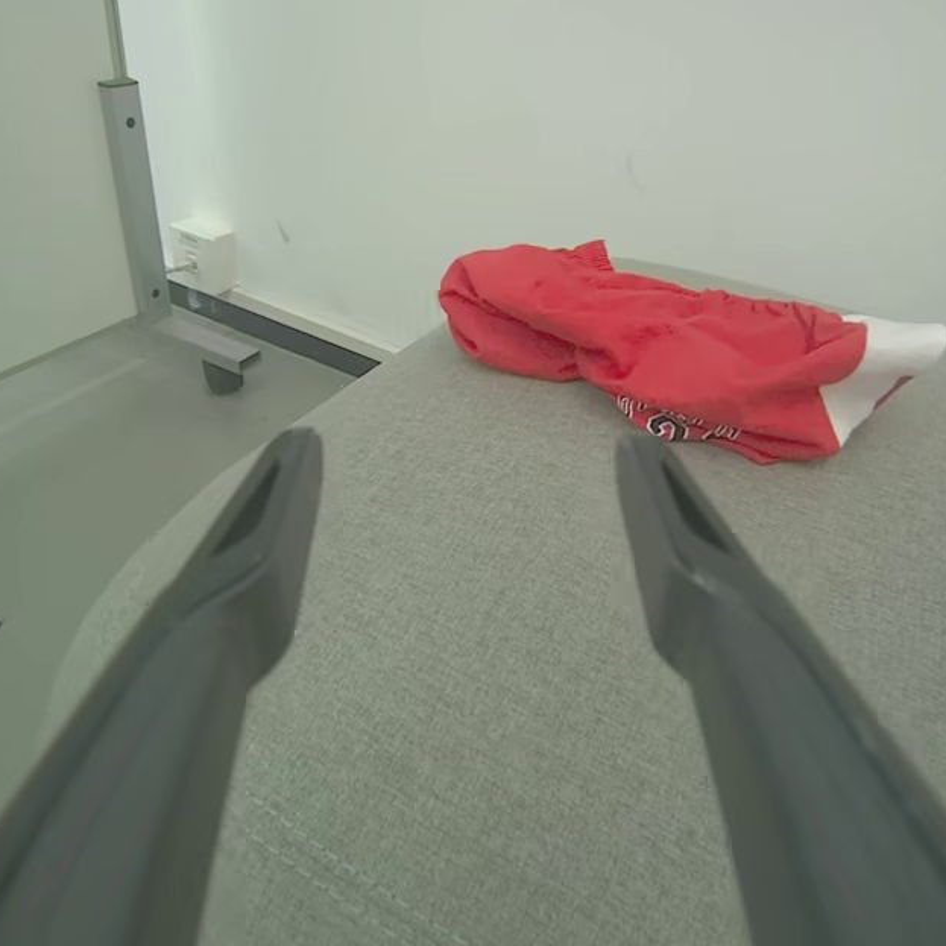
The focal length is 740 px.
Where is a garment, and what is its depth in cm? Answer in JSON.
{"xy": [747, 374], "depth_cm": 31.8}
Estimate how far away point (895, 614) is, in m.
0.265
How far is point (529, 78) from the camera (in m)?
0.753
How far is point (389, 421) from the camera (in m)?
0.378
